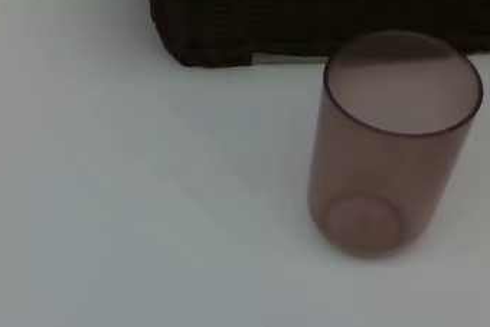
<question>Does the mauve cup have a width larger than 0.05 m?</question>
<answer>yes</answer>
<question>Holding the camera still, in which sideways direction must the dark brown basket at pixel (356, 0) be moved to be centred in the image?</question>
<answer>left</answer>
<question>Ignoring horizontal offset, is the mauve cup down or up from the dark brown basket at pixel (356, 0) in the frame?</question>
<answer>down</answer>
